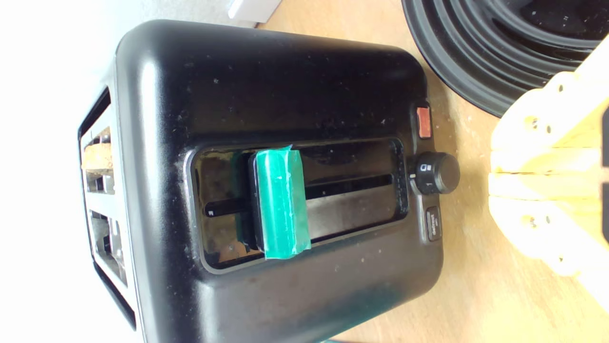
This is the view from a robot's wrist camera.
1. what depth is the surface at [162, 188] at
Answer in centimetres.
Roughly 18.5cm from the viewpoint.
